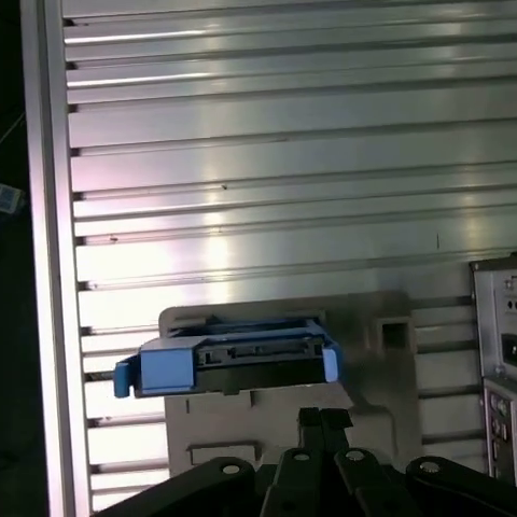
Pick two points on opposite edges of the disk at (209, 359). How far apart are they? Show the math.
Real size ≈ 11.0 cm
Opposite edges: (115, 367), (339, 350)
Apparent size = sqrt((339 - 115)^2 + (367 - 350)^2) = 225 px
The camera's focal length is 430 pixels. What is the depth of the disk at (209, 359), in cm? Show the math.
Distance from the camera = focal length * real size / apparent size = 430 * 11.0 / 225 = 21.0 cm
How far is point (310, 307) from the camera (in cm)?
37.2
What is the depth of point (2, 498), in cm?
116.7
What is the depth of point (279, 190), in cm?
38.1
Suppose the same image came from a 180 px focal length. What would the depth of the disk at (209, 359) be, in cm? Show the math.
Distance from the camera = focal length * real size / apparent size = 180 * 11.0 / 225 = 8.8 cm
